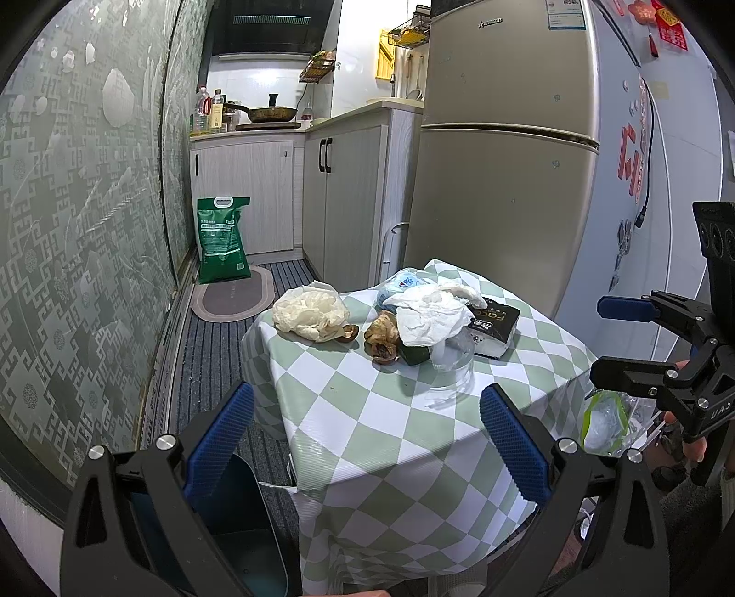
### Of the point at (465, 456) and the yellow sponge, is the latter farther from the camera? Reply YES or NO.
I don't see a yellow sponge.

### Please give distance of the point at (579, 357) from the green sack at pixel (223, 239).
In the real scene, the point at (579, 357) and the green sack at pixel (223, 239) are separated by 1.402 m, point to point.

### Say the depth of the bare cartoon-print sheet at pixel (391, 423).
I can't see the bare cartoon-print sheet here.

### Distance of the point at (144, 204) from the lens?
The estimated depth of the point at (144, 204) from the camera is 0.581 m.

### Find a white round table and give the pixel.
This photo doesn't show any white round table.

### Tell me how far into the scene the point at (445, 152) sits, measured from the camera.
The camera depth at the point at (445, 152) is 0.482 m.

### So how far away from us is the crumpled cream plastic bag in this picture?
The camera depth at the crumpled cream plastic bag is 0.231 m.

